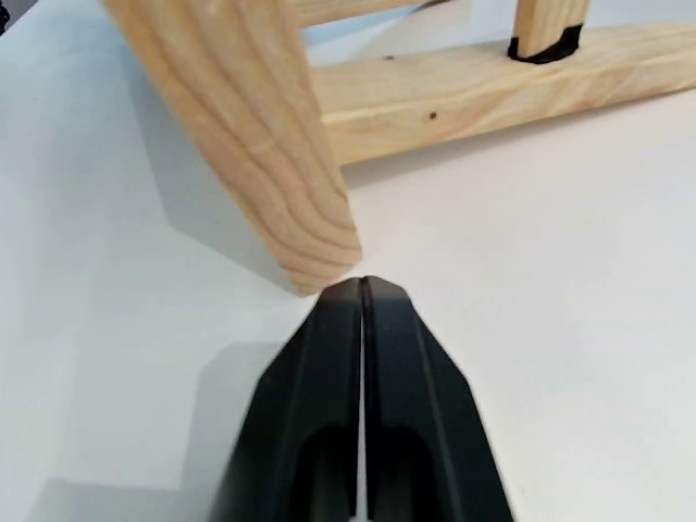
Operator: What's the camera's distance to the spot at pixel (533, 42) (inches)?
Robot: The camera is 5.0 in from the spot at pixel (533, 42).
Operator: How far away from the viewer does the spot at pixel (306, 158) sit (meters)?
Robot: Close to 0.083 m.
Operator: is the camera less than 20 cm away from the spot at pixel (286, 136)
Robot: yep
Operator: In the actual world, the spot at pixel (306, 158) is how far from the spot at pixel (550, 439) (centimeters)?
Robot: Around 9.4 cm, point to point.
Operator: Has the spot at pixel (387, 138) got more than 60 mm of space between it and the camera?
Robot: yep
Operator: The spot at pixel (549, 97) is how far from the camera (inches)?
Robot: 5.2 in from the camera.
